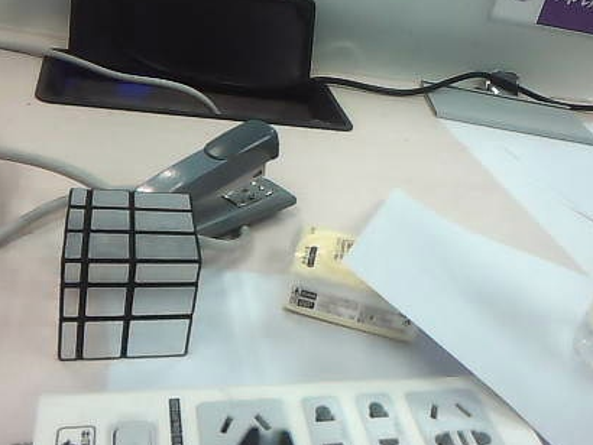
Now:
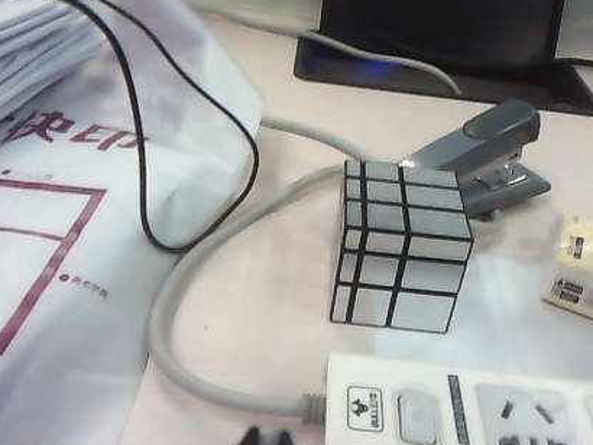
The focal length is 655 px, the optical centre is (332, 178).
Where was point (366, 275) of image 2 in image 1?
[92, 307]
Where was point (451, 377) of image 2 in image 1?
[173, 401]
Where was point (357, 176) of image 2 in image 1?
[83, 206]
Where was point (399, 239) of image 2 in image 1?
[124, 267]
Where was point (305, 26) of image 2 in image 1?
[52, 45]
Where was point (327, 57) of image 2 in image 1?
[79, 77]
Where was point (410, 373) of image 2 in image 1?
[128, 404]
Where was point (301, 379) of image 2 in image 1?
[19, 427]
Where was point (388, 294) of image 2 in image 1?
[119, 324]
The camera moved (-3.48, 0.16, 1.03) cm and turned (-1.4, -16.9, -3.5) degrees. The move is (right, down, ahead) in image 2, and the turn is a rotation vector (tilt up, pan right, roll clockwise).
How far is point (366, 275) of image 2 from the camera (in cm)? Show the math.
Match in image 1: (92, 307)
Lens distortion: small
Without the rotation = (92, 307) rotated by (1.4, 16.9, 3.5) degrees = (289, 275)
Parallax in x = 289 - 366 = -77 px
Pixels from centre = 289 - 332 = -43 px
Depth = (focal length * move right - pixels from centre * move ahead) / parallax = (655 * (-3.48) - (-43) * 1.03) / (-77) = (-2279.4 - (-44.29)) / (-77) = -2235.11 / (-77) = 29.0 cm
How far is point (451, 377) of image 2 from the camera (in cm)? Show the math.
Match in image 1: (173, 401)
Lens distortion: small
Without the rotation = (173, 401) rotated by (1.4, 16.9, 3.5) degrees = (357, 373)
Parallax in x = 357 - 451 = -94 px
Pixels from centre = 357 - 332 = 25 px
Depth = (focal length * move right - pixels from centre * move ahead) / parallax = (655 * (-3.48) - 25 * 1.03) / (-94) = (-2279.4 - 25.75) / (-94) = -2305.15 / (-94) = 24.5 cm
